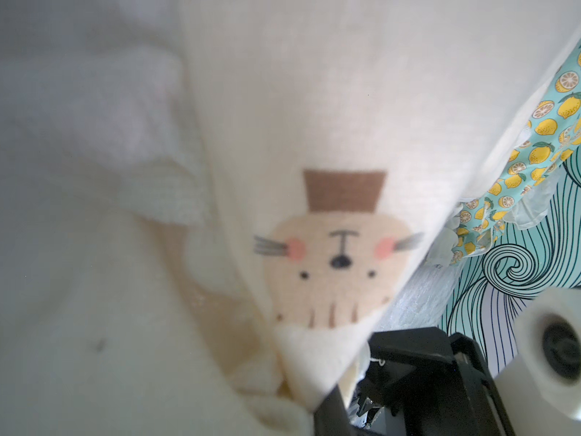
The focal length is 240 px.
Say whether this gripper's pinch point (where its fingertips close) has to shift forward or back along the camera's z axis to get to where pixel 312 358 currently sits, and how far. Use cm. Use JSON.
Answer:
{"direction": "back", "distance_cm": 1.8}

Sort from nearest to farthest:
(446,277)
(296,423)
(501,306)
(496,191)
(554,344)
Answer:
(296,423) → (554,344) → (496,191) → (446,277) → (501,306)

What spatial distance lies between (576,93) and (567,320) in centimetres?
32.0

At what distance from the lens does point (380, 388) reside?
163mm

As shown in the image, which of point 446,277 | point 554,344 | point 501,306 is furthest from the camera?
point 501,306

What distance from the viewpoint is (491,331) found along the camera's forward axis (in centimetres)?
55.7

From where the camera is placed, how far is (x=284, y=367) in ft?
0.26

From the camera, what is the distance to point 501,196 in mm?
341

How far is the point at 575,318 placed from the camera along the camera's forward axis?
80 millimetres

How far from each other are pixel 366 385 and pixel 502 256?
1.954 feet

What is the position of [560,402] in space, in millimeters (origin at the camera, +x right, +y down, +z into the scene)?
(99, 63, 83)

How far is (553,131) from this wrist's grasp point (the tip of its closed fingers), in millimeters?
388

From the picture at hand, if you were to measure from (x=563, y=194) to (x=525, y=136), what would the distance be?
0.37 meters

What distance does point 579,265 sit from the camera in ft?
1.54

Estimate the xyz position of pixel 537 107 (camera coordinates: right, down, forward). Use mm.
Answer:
(282, -118, 263)

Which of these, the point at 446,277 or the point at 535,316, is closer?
the point at 535,316

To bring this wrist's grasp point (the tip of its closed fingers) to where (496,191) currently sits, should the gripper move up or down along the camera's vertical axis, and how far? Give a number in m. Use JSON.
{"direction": "up", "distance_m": 0.087}

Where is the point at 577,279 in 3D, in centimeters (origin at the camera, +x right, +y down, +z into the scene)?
(58.9, 11.8, 46.8)

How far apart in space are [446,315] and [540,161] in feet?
1.52

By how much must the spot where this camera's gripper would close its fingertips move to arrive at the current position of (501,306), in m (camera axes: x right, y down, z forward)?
(0.494, 0.144, 0.454)

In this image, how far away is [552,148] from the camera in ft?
0.94

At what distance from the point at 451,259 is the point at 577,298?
32.6cm

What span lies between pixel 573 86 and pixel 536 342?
31.5cm

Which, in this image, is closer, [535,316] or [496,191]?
[535,316]

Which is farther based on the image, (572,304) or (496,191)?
(496,191)

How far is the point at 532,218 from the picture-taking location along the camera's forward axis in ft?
1.55

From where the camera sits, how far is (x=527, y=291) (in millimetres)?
519
